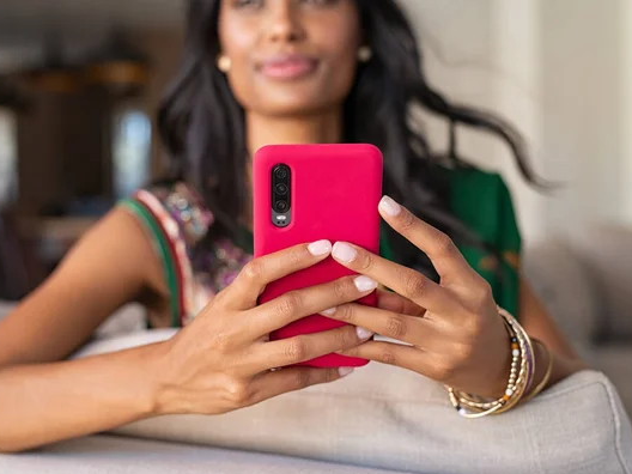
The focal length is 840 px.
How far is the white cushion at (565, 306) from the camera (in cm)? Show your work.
Opposite edges: (527, 244), (592, 343)
Actual size ≈ 32.7 cm
Size in the image = sqrt((592 - 527)^2 + (343 - 244)^2) = 118 px
Depth = focal length * actual size / size in the image = 840 * 32.7 / 118 = 232.8 cm
